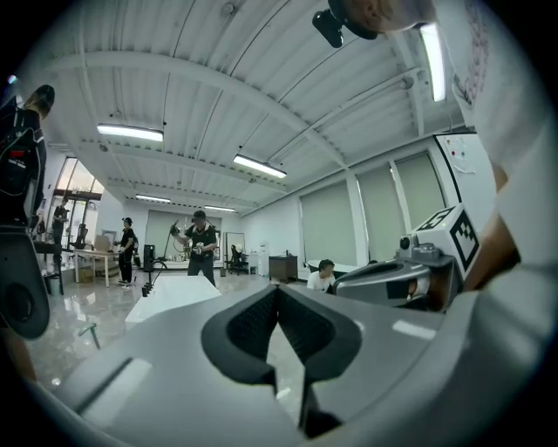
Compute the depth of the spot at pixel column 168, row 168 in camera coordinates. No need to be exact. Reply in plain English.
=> The spot at pixel column 168, row 168 sits 250 centimeters from the camera.
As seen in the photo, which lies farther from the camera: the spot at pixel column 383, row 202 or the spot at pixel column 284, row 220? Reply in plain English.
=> Between the spot at pixel column 383, row 202 and the spot at pixel column 284, row 220, the object deeper in the scene is the spot at pixel column 284, row 220.
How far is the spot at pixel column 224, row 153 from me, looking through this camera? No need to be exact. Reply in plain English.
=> Along the camera's viewing axis, the spot at pixel column 224, row 153 is 235 centimeters out.
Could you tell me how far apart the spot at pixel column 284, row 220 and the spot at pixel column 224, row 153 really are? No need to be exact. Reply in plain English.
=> A string stretched from the spot at pixel column 284, row 220 to the spot at pixel column 224, row 153 would measure 262 centimeters.
